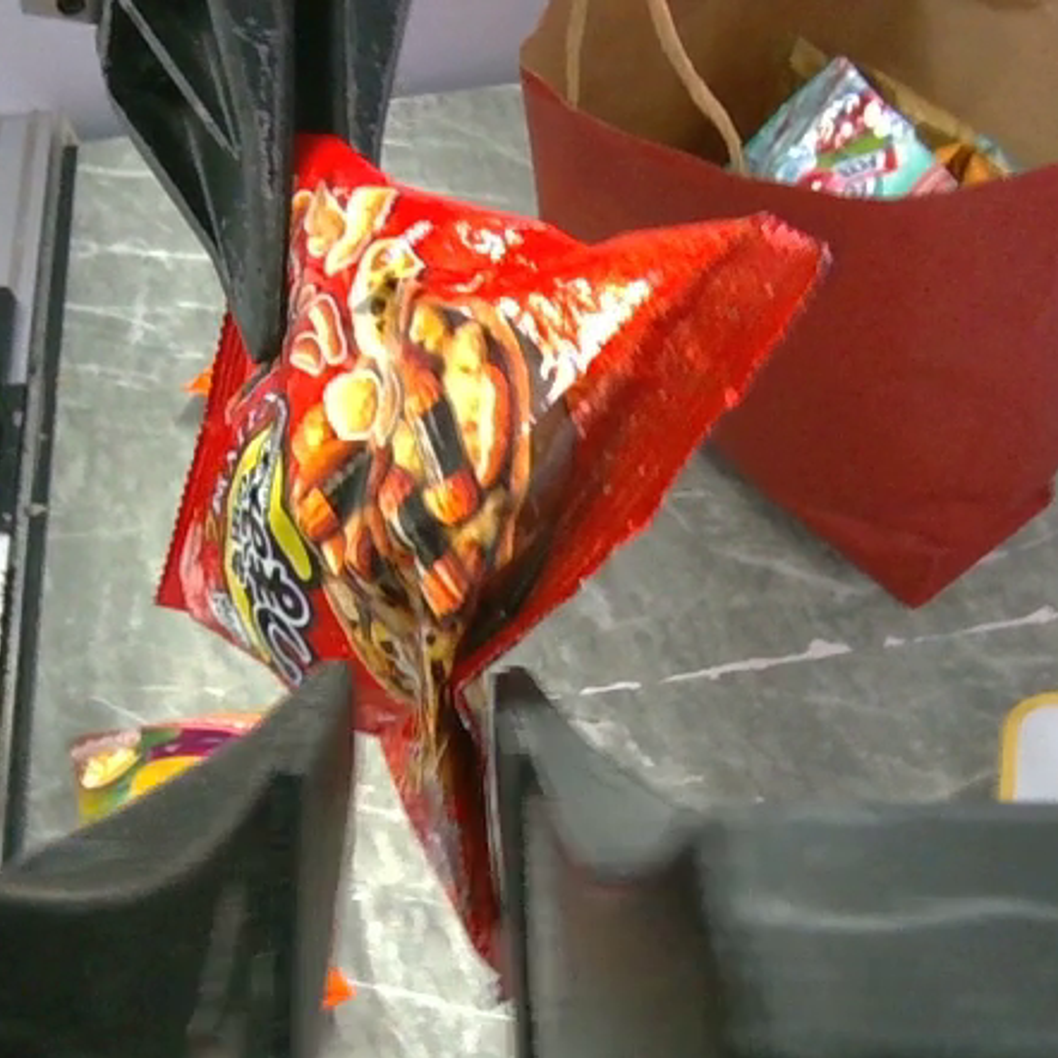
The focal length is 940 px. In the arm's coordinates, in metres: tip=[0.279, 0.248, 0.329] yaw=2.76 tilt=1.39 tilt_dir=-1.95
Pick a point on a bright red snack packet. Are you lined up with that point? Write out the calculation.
Bright red snack packet: at (487, 396)
Where the gripper would land if lowered straight down: (441, 674)
Offset right in the image: about 0.008 m
Offset up in the image: about 0.020 m
Image right, in the arm's axes = (cos(yaw), sin(yaw)) = (cos(2.76), sin(2.76)) = (-0.928, 0.372)
Image up, in the arm's axes = (-sin(yaw), cos(yaw)) = (-0.372, -0.928)
Move = offset right * image right + offset up * image up = 0.008 * (-0.928, 0.372) + 0.020 * (-0.372, -0.928) = (-0.015, -0.016) m
Target = tip + move = (0.279, 0.248) + (-0.015, -0.016) = (0.264, 0.232) m
Length of the move = sqrt((-0.015)^2 + (-0.016)^2) = 0.022 m
Lined up (within 0.02 m)? 0.022 >= 0.02, so no
